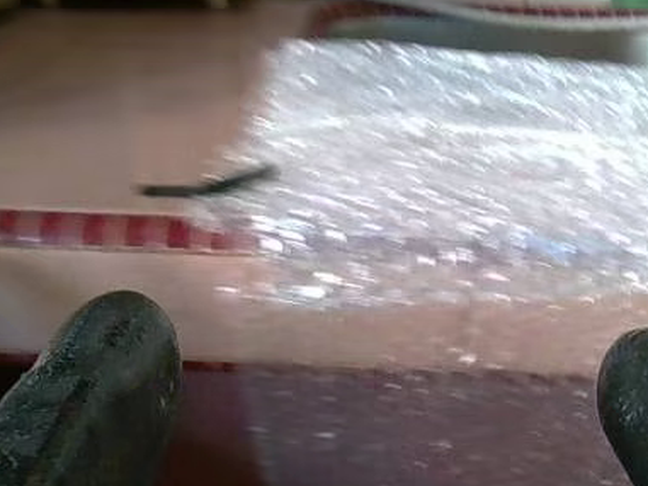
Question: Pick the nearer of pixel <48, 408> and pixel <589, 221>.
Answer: Pixel <48, 408>.

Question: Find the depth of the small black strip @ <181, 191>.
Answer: ~0.335 m.

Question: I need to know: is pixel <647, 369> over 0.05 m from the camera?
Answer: Yes.

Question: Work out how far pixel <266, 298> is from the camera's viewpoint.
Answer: ~0.301 m.

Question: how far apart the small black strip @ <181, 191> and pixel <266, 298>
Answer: ~0.074 m.

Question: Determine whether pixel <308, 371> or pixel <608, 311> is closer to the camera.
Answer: Pixel <608, 311>.

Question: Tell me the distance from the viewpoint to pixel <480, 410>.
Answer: ~0.363 m.

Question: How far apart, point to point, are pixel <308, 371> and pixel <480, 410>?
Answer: ~0.101 m.

